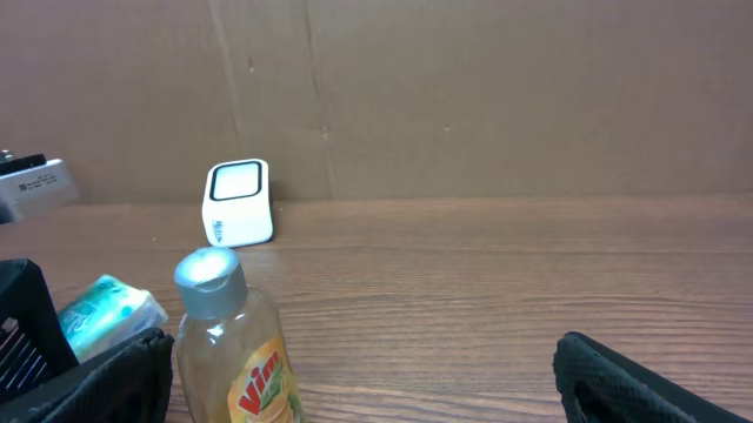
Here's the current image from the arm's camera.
Measured at the fingertips, my distance to the bottle located at 233,364 is 5.0 inches.
